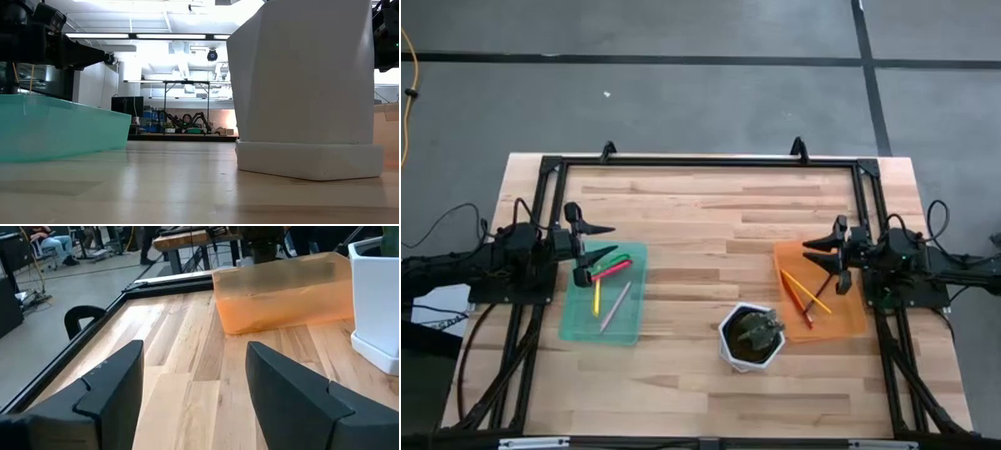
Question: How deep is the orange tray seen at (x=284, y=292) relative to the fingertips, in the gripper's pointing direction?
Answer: 0.366 m

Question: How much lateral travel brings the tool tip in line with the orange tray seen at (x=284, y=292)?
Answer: 0.166 m to the right

